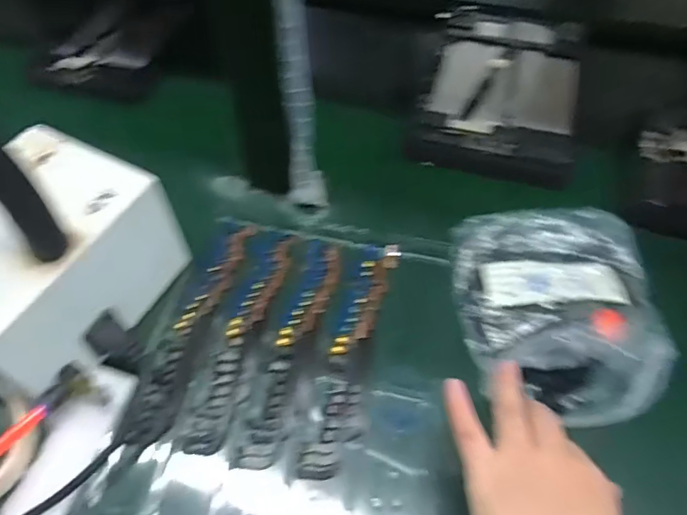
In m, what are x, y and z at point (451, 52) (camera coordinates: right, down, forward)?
(0.119, -0.227, 0.585)

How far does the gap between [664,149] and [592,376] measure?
0.246 m

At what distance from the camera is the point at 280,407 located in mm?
365

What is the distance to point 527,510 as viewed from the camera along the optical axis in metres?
0.261

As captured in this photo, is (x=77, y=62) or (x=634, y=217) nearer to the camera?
(x=634, y=217)

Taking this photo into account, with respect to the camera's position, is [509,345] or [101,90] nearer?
[509,345]

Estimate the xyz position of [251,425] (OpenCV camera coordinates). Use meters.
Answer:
(-0.065, 0.118, 0.358)

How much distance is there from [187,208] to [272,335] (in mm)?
152

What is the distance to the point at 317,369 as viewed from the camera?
1.248 ft

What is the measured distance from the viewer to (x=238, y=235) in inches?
17.81

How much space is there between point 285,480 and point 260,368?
0.080 m

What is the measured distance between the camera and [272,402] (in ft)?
1.205

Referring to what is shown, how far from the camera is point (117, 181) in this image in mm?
358

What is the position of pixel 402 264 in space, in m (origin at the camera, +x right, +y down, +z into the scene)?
(0.049, 0.006, 0.434)

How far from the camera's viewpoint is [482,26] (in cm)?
62.7

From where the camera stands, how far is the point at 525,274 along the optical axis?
0.414 metres

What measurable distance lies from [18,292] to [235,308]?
154mm

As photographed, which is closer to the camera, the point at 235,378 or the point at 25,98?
the point at 235,378

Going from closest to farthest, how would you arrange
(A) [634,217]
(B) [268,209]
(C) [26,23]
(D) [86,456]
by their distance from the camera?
(D) [86,456]
(B) [268,209]
(A) [634,217]
(C) [26,23]

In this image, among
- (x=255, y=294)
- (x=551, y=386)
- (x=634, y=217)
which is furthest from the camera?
(x=634, y=217)

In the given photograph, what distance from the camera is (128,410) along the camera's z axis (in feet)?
1.172

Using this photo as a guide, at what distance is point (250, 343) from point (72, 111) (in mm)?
349

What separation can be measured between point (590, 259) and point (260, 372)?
273 mm
